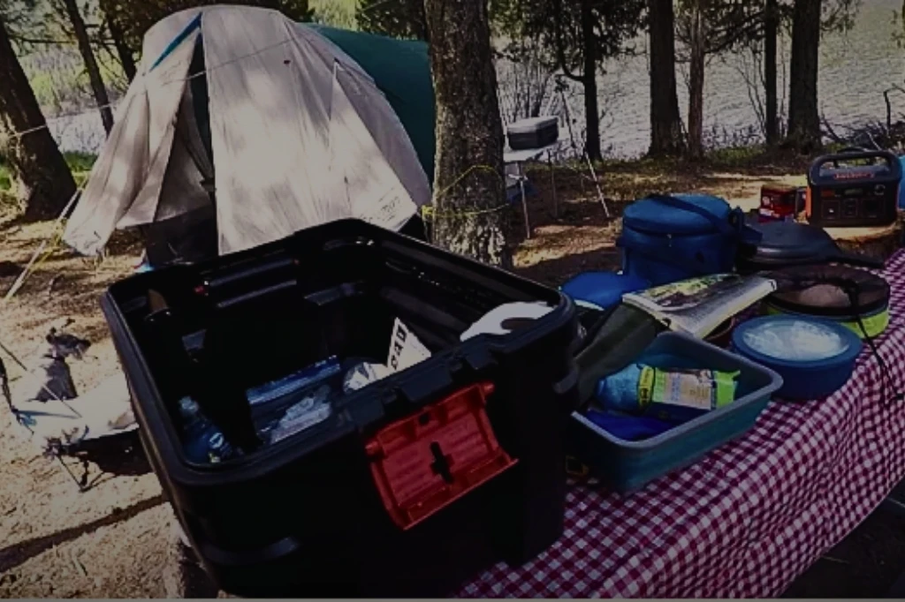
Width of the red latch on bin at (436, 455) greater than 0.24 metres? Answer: No
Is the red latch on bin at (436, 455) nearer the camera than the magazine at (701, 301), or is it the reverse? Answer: red latch on bin
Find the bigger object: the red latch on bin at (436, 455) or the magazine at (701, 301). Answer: magazine
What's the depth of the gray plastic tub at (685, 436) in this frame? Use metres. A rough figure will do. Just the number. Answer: 1.6
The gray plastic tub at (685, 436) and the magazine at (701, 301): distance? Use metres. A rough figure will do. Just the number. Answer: 0.4
